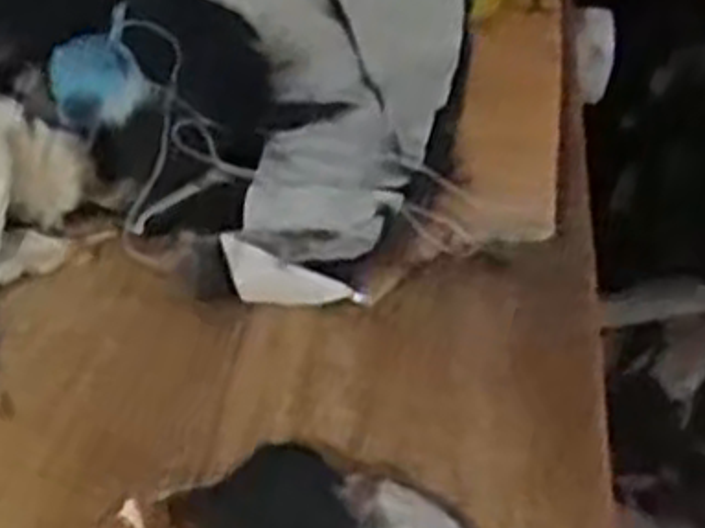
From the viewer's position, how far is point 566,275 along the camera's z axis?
822 mm

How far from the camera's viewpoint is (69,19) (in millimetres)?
1035

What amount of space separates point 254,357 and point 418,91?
32.8 centimetres

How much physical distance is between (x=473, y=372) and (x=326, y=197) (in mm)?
160

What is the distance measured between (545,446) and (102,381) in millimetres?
235

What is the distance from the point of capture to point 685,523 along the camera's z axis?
6.756 feet

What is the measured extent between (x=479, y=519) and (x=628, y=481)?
1.467 m

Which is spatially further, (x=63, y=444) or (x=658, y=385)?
(x=658, y=385)

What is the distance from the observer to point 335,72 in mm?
984

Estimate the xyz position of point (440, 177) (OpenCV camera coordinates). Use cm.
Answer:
(5.7, -5.8, 85.8)

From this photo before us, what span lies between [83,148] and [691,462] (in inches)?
57.33

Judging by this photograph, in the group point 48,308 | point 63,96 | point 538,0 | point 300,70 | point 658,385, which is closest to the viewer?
point 48,308

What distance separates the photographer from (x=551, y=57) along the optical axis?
1.131 metres

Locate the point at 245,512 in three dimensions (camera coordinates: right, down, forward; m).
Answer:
(-0.050, 0.115, 0.597)

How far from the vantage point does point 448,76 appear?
1.015 metres

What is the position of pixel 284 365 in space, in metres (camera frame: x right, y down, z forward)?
(-0.039, 0.057, 0.721)

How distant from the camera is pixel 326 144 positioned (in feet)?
2.891

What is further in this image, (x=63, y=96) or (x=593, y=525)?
(x=63, y=96)

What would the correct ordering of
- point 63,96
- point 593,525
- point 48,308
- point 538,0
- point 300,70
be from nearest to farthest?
point 593,525 → point 48,308 → point 63,96 → point 300,70 → point 538,0

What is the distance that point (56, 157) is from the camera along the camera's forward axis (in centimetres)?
77.0

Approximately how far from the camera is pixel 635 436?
80.31 inches

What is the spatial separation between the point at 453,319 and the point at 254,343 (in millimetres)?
120
